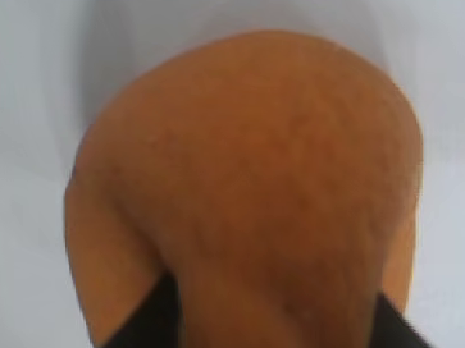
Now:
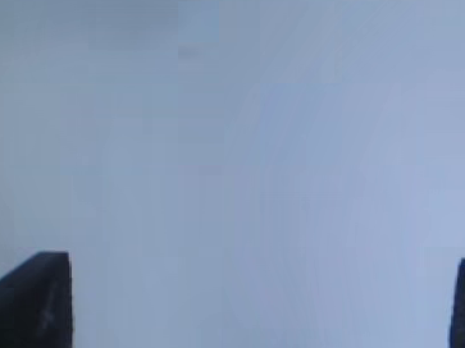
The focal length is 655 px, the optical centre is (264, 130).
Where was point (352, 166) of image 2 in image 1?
out of view
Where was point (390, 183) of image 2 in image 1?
out of view
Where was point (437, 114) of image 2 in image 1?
out of view
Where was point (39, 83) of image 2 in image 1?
out of view
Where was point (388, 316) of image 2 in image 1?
out of view
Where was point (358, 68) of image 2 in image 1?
out of view
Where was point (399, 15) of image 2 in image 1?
out of view
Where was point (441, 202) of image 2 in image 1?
out of view
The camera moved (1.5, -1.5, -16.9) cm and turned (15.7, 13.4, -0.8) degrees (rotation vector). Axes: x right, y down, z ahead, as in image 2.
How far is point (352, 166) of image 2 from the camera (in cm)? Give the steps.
In image 1: out of view, so can't triangulate
Depth: about 30.5 cm
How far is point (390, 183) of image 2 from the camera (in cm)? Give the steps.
In image 1: out of view, so can't triangulate
Depth: about 30.7 cm
